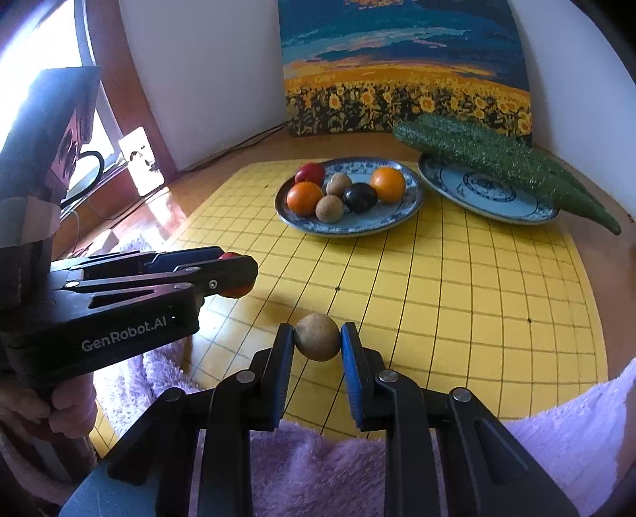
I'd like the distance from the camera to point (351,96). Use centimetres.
It's roughly 37.3 centimetres from the lens.

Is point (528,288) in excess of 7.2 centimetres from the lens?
Yes

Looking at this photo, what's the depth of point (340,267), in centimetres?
That's 18.4 centimetres.

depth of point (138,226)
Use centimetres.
Point (138,226) sits about 34.1 centimetres away.

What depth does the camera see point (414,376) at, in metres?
About 0.119 metres.

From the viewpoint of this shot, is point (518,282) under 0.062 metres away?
No

